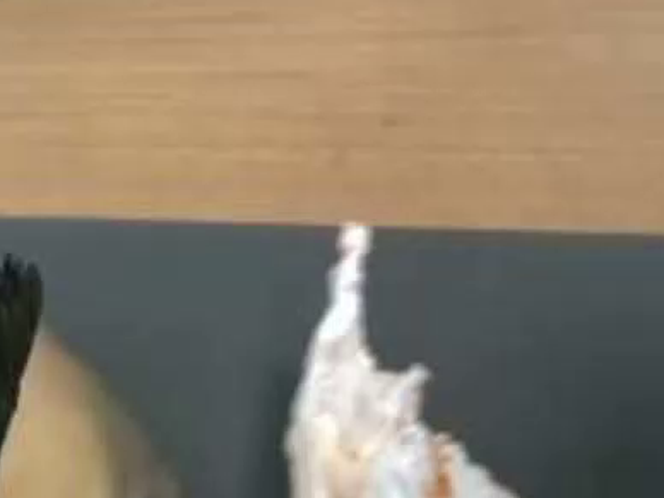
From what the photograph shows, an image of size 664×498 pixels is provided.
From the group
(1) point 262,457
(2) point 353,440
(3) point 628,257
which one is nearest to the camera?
(2) point 353,440

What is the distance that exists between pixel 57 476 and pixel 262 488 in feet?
0.233

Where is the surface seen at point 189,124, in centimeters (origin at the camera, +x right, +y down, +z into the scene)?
(-5.8, -3.8, 33.5)

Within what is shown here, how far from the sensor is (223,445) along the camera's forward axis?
23.6cm

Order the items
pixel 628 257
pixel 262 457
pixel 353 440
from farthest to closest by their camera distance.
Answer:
pixel 628 257
pixel 262 457
pixel 353 440

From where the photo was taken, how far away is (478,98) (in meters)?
0.352

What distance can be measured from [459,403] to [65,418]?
0.119 meters

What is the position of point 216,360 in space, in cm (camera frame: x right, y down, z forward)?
(-3.6, 2.6, 25.6)

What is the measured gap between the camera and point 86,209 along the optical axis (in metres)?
0.302

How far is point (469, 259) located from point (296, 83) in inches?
4.21

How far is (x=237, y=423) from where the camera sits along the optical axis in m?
0.241

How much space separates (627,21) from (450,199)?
0.469ft

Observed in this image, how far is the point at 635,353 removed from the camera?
263 mm

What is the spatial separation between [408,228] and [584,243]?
62 mm

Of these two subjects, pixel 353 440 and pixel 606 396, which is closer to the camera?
pixel 353 440

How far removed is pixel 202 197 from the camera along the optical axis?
30.7 cm

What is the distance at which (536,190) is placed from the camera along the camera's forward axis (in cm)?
31.4

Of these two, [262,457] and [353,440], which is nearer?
[353,440]

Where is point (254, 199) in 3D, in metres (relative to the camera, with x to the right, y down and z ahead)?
(-0.029, -0.014, 0.306)

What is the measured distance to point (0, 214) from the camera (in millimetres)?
293

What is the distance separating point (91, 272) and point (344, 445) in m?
0.121

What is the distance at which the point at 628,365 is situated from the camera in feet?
0.851
